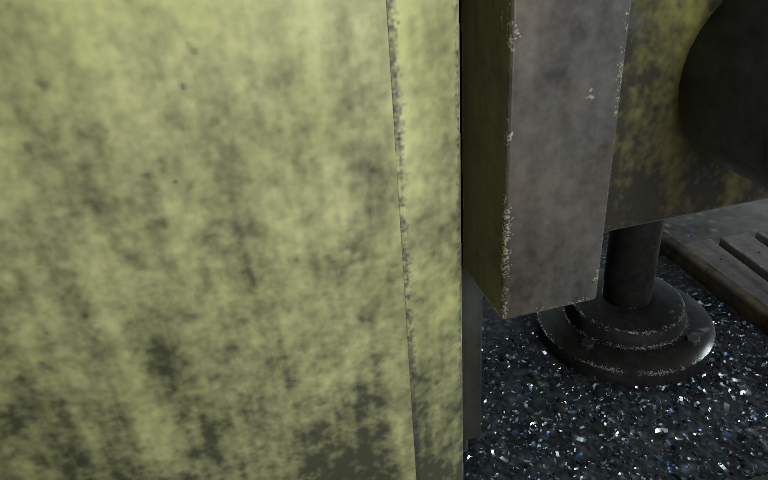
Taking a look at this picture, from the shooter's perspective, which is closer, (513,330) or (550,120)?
(550,120)

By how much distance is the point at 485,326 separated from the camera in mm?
994

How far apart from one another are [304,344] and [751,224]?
1284mm

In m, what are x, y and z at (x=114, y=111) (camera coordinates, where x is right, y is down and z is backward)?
(-0.183, -0.087, -0.432)

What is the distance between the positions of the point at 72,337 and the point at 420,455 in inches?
14.33

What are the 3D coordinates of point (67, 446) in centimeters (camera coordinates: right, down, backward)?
(-27.4, 17.9, -55.1)

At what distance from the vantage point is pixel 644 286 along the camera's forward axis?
0.89 metres

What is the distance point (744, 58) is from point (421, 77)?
0.858 ft

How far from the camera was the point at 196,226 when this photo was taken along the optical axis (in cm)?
48.7

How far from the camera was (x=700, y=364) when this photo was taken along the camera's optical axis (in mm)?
868

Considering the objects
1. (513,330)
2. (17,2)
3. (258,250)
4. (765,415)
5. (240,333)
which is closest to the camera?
(17,2)

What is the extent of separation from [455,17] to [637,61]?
0.19 m

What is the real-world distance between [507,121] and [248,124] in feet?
0.62

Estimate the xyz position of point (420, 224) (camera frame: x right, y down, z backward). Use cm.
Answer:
(3.1, -1.3, -54.1)

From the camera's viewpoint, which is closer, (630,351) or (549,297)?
(549,297)

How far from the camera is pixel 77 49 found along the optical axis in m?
0.41

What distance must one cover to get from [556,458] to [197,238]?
51.9cm

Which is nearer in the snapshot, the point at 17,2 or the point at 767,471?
the point at 17,2

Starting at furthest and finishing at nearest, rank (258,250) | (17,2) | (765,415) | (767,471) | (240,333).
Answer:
(765,415) → (767,471) → (240,333) → (258,250) → (17,2)

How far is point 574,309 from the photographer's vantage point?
92.6cm

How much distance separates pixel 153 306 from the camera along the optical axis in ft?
1.67

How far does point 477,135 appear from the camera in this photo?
1.737 ft

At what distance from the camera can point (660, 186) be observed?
0.63m
